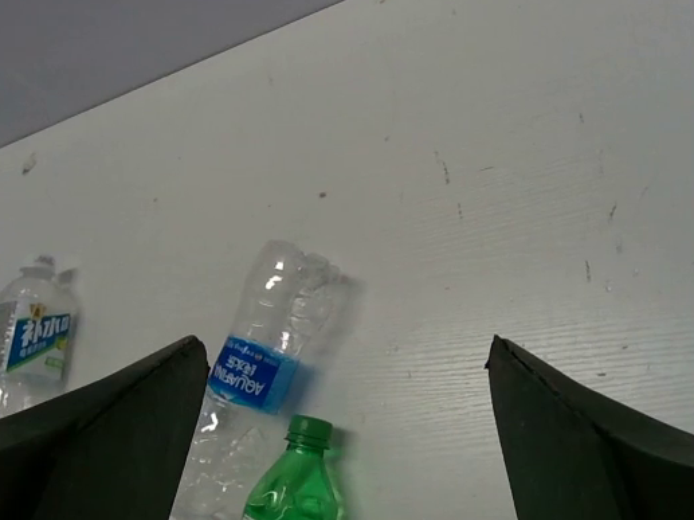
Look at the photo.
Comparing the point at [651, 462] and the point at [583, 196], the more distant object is the point at [583, 196].
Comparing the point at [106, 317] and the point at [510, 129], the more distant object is the point at [106, 317].
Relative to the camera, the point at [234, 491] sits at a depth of 40.0 centimetres.
